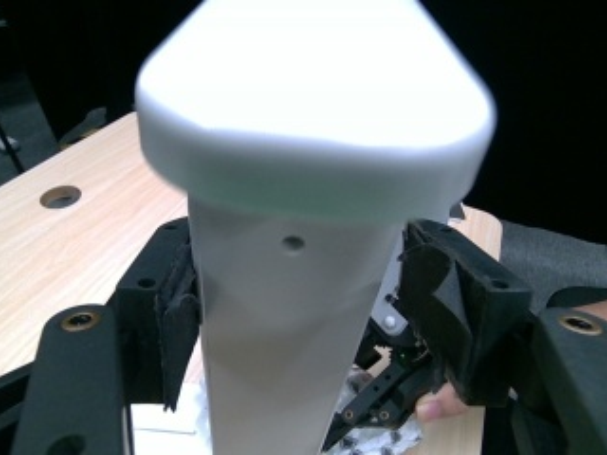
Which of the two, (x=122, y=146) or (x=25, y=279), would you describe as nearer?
(x=25, y=279)

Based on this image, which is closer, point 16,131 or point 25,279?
point 25,279

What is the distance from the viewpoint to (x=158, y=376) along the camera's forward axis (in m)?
0.075

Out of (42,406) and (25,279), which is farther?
(25,279)

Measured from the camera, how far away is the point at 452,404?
249mm

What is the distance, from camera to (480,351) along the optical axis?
7.9cm

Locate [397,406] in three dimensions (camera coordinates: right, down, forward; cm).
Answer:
(5.5, 10.7, 25.0)

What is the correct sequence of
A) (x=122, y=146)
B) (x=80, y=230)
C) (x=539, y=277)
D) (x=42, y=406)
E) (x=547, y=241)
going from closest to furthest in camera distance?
(x=42, y=406) < (x=80, y=230) < (x=122, y=146) < (x=539, y=277) < (x=547, y=241)

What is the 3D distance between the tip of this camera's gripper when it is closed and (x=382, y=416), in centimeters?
18.4

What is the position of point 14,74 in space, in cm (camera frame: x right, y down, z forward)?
(-159.7, -84.5, 213.4)

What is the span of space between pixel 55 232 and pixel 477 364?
486mm

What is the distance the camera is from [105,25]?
1331 millimetres

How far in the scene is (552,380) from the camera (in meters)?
0.064

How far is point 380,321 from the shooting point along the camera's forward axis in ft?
0.791

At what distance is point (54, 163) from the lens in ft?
1.799

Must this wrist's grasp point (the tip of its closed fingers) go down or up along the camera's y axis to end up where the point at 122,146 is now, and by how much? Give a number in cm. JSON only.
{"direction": "up", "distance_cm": 12.9}

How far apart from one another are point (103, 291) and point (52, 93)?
134.4 cm

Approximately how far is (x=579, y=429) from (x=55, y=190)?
57.9 centimetres

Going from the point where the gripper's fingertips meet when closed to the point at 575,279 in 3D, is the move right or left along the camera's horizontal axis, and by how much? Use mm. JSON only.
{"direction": "right", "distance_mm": 868}

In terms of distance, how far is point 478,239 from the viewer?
0.514m

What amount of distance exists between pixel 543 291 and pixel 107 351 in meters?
1.498

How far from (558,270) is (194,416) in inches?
56.35

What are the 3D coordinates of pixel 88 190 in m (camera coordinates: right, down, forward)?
(-0.279, -0.048, 0.510)

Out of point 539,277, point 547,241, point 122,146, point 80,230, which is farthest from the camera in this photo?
point 547,241

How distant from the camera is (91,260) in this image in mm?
424

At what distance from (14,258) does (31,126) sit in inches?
66.85

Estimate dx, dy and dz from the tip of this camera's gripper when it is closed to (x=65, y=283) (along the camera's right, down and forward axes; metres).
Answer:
(-0.241, 0.049, 0.283)
